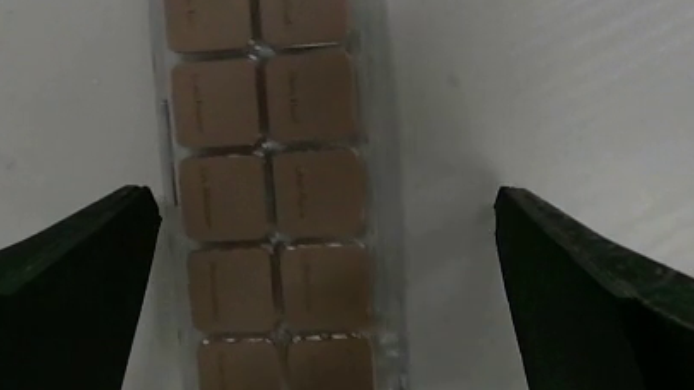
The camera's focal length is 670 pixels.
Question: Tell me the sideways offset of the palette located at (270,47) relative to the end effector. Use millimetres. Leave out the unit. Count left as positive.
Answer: 12

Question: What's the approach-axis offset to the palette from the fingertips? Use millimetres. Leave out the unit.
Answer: 27

